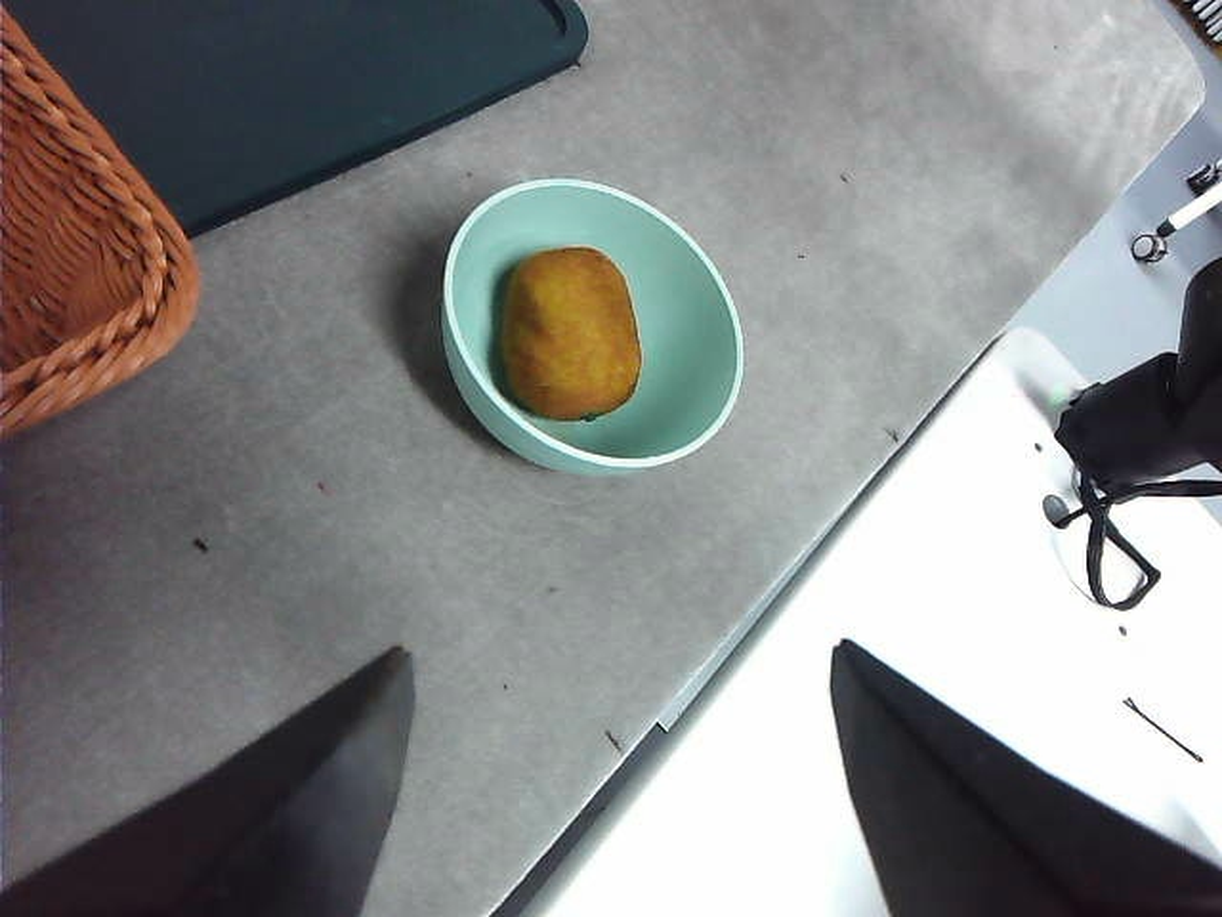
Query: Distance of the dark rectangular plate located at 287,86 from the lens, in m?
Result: Approx. 0.36 metres.
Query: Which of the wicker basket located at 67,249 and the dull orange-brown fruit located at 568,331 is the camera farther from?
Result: The dull orange-brown fruit.
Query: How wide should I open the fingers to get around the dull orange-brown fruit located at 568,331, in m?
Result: Approx. 0.05 metres.
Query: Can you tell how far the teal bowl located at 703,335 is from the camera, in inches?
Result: Approx. 14 inches.
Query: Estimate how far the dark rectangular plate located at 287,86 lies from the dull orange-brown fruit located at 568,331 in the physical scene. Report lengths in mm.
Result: Approx. 161 millimetres.
